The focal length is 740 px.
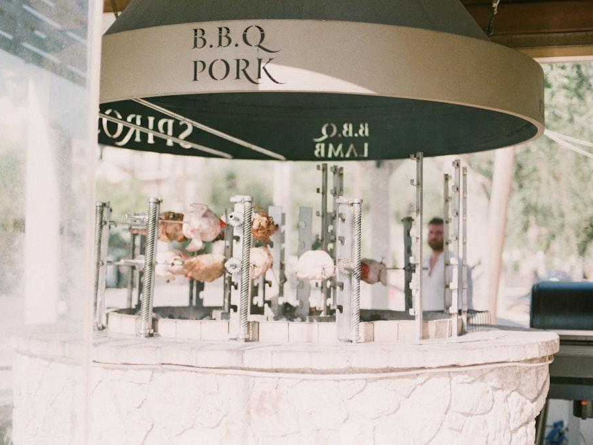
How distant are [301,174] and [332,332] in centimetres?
1899

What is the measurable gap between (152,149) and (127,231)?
3.41 ft

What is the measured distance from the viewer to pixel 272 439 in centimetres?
342

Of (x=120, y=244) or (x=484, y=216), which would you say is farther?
(x=120, y=244)

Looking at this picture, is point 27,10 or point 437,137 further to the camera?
point 437,137

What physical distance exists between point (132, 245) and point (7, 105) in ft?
8.29

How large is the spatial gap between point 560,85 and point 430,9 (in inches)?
339

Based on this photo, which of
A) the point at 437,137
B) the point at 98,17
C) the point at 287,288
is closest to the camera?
the point at 98,17

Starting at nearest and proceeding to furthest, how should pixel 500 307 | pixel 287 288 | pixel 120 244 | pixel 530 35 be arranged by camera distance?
pixel 530 35
pixel 287 288
pixel 500 307
pixel 120 244

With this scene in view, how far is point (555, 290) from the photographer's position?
567 centimetres

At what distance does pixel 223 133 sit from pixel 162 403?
2615 mm

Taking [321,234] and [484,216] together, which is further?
[484,216]

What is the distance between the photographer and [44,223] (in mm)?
2186

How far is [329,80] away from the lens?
2953 millimetres

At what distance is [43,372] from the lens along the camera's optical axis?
2332 millimetres

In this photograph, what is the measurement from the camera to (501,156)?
9438 mm

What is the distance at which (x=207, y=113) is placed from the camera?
5.47 m

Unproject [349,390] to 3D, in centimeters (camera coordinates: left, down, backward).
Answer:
(-24, 78, -343)

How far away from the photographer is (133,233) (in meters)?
4.55

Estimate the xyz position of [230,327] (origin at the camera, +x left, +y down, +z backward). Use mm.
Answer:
(337, 537, -3745)

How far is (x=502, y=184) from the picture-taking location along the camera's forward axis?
9446 millimetres

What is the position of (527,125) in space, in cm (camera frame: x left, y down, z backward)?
(-128, -54, -411)

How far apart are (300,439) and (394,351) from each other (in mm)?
599
